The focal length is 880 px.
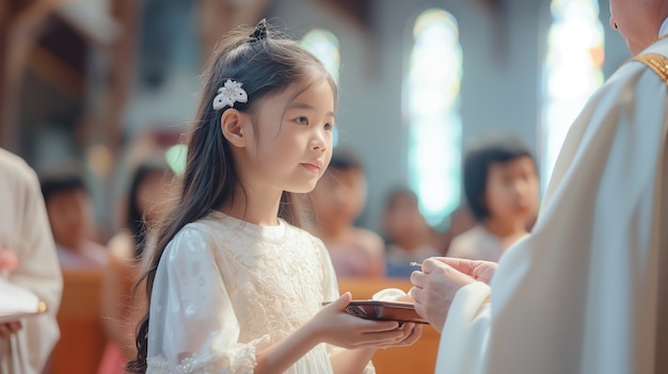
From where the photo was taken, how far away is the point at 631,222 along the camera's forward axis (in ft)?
5.85

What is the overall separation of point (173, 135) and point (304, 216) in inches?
582

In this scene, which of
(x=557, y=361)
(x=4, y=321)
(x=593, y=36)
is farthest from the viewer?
(x=593, y=36)

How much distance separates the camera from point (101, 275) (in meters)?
4.96

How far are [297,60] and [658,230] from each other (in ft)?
3.23

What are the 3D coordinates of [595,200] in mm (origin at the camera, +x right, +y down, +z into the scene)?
(548, 29, 1844)

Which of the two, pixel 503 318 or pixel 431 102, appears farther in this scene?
pixel 431 102

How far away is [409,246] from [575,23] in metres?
7.85

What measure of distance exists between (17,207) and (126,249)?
114cm

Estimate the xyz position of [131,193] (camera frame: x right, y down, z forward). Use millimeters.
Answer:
(-1035, 33, 4516)

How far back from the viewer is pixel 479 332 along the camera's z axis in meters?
1.89

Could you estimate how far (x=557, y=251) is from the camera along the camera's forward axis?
6.02 feet

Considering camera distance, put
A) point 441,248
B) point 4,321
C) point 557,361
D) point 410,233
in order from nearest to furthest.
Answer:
point 557,361, point 4,321, point 410,233, point 441,248

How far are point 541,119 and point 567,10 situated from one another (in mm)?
1820

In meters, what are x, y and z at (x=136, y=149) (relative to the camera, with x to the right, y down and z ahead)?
(-3.72, -0.70, 16.56)

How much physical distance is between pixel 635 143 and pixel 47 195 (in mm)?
4873

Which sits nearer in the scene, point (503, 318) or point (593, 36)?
point (503, 318)

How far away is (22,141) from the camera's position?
17438 mm

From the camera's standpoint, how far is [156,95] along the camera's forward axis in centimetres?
1731

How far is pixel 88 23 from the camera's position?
52.1ft

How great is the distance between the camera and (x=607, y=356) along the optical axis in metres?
1.76

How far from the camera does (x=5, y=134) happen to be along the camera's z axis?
13406 millimetres
